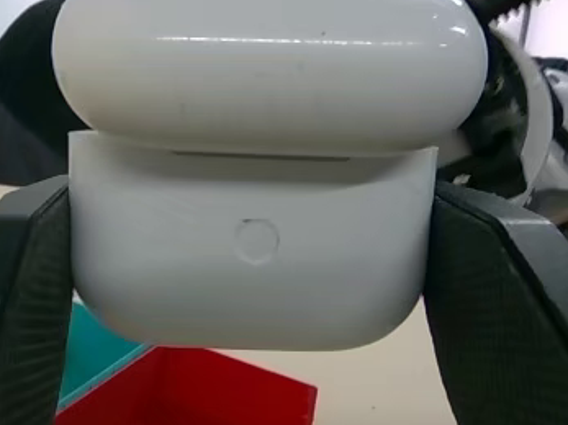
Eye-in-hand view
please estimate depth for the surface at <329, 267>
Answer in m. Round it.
0.09 meters.

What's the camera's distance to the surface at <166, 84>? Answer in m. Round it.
0.08 meters.

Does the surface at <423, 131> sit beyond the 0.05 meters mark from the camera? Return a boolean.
True

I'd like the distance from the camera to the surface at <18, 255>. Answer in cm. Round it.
7 centimeters.

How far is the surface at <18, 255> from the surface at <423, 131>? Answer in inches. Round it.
2 inches.

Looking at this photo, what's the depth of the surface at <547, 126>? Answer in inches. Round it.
8 inches.

